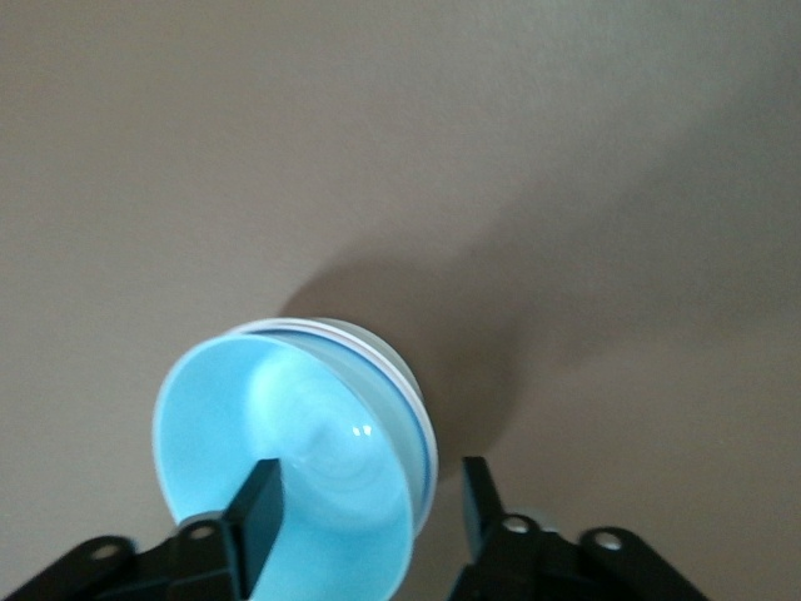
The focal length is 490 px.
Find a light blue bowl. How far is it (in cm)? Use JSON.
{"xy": [290, 395], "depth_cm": 22.5}
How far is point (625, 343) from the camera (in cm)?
21.3
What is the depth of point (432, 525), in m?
0.24
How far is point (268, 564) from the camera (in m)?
0.20
